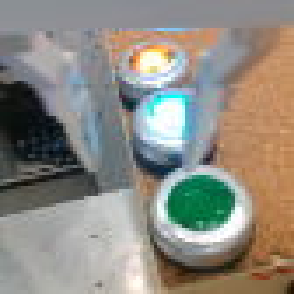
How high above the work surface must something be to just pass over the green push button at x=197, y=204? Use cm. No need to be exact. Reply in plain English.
It reaches 4 cm.
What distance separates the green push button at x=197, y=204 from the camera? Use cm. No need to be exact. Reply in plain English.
Roughly 23 cm.
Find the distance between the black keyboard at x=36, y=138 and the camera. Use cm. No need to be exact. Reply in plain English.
I'd estimate 188 cm.
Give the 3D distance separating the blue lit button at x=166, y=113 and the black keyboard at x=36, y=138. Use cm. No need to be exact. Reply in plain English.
Approximately 171 cm.
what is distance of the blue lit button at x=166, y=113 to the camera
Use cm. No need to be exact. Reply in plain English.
It's roughly 28 cm from the lens.
